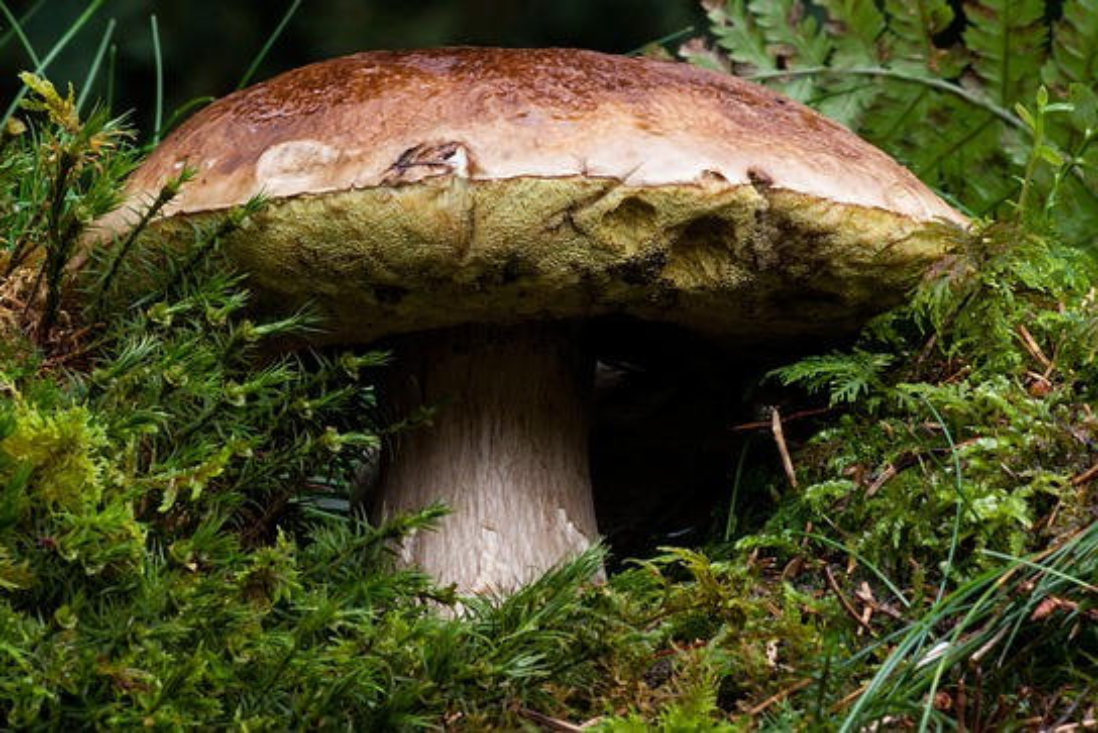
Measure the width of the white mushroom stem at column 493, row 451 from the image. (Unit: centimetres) 4.1 centimetres.
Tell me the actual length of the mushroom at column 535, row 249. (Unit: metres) 0.158 metres.
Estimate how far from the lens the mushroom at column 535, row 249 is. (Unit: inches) 14.6 inches.
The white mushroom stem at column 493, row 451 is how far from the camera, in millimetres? 426 millimetres.
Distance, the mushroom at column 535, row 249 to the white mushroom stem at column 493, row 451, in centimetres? 6.7 centimetres.
